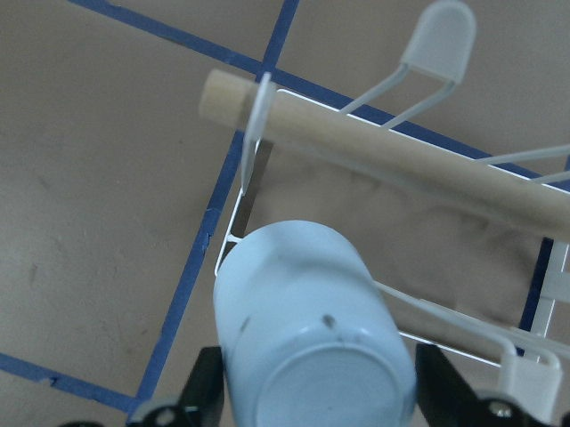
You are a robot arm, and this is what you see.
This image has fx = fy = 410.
Who's farther from the camera here, the surface at (301,268) or the surface at (538,34)? -> The surface at (538,34).
The surface at (179,51) farther than the surface at (215,357) by? -> ~13.8 cm.
I'd like the distance from the camera to the surface at (341,40). -> ~29.2 cm.
Depth of the surface at (476,191) from the viewer? -> ~11.2 cm.
For this image, determine the depth of the surface at (201,119). -> ~27.9 cm.
How far is the surface at (476,191) from the surface at (341,40)? -> ~21.5 cm.
Taking depth into account, what's the distance between the surface at (215,357) and the surface at (301,268)? -> ~4.2 cm.
